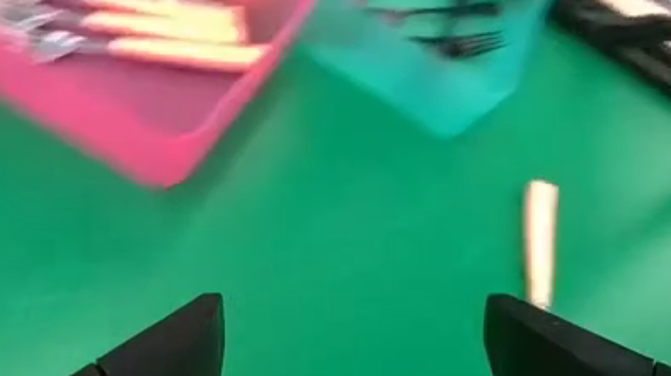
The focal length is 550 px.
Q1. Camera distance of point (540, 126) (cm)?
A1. 51.7 cm.

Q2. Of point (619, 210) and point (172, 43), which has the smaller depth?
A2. Point (172, 43).

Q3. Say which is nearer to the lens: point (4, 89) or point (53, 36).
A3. Point (4, 89).

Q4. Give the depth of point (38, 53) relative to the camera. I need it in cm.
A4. 35.9 cm.

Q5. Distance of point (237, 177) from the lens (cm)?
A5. 37.1 cm.

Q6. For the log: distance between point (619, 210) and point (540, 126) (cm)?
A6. 10.0 cm.

